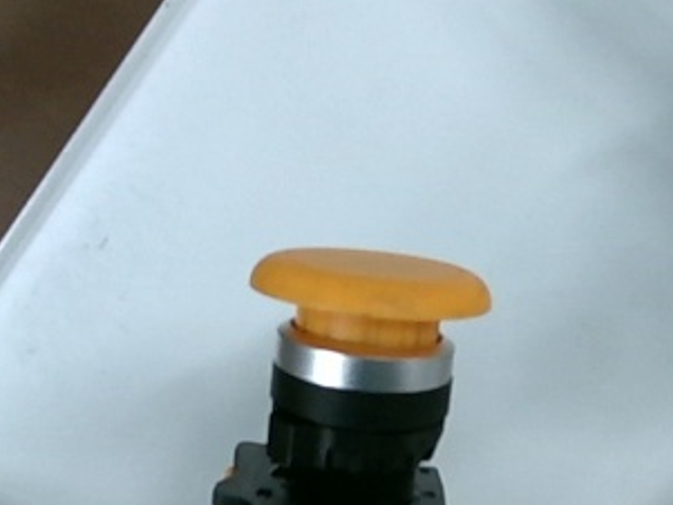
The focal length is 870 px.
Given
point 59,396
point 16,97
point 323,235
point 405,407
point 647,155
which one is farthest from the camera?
point 16,97

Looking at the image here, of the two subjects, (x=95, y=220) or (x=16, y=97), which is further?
(x=16, y=97)

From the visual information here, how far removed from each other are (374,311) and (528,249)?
114 millimetres

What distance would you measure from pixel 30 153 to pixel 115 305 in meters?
0.258

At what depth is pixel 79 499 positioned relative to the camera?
0.276m

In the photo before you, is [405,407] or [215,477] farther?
[215,477]

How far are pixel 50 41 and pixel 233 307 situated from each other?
28.3cm

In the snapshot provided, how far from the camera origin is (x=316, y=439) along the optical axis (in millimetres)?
138

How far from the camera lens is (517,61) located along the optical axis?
23.0 centimetres

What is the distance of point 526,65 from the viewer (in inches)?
9.05

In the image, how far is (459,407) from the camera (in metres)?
0.253

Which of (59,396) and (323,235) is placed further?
(59,396)

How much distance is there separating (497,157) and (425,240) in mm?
31

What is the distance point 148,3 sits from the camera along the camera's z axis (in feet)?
1.514

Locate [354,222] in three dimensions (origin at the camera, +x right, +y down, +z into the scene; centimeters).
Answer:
(0.5, -0.8, 24.7)

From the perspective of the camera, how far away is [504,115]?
234mm

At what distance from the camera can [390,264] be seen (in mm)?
154

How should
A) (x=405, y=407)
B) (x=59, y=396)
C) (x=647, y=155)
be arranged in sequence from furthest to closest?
(x=59, y=396)
(x=647, y=155)
(x=405, y=407)

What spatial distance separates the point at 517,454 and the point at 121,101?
0.154 meters

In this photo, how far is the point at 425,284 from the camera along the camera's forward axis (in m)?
0.140

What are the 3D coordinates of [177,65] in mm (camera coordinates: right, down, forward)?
(-44, -52, 245)

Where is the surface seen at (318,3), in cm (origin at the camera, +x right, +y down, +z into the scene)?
(-0.5, -6.7, 23.5)

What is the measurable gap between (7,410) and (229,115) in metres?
0.117
